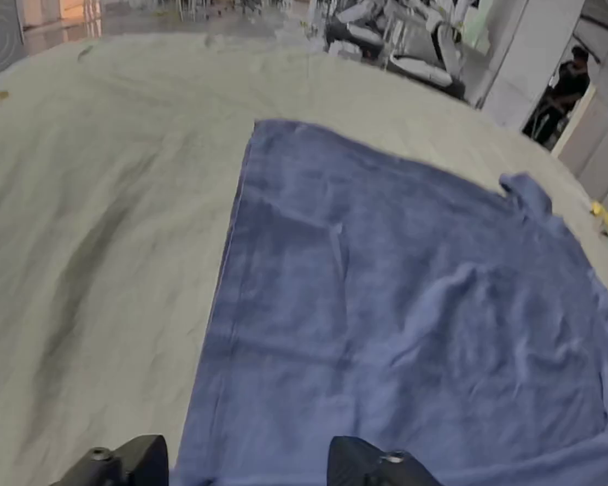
Question: Is the spot at pixel (361,70) nearer than 50 inches to the camera or not?
Answer: yes

Question: From where the camera is, is the spot at pixel (378,103) the more distant one compared to the spot at pixel (358,244)?
Answer: yes

Question: How much further from the lens than the spot at pixel (10,428) is the spot at pixel (437,145)? Reply in plain English.
Answer: 16.9 inches more distance.

Question: If you stretched a string from the spot at pixel (378,103) straight to the spot at pixel (437,145), how long would it be? Reply in plain English.
Answer: I get 5.9 inches.

Question: Work out how far the spot at pixel (10,428) is from the spot at pixel (230,53). Reply in plain English.
Answer: About 30.7 inches, straight-line.

Question: Estimate the distance from the camera to the spot at pixel (230,53). Reply in plain English.
Answer: Maybe 25.4 inches.

Question: Let me check the distance from the spot at pixel (361,70) to the spot at pixel (393,116). Reply in plain English.
Answer: Just about 13.2 inches.

Question: I want to know how far the spot at pixel (393,116) is from the camera. Reply in plain English.
Answer: It's about 22.0 inches away.

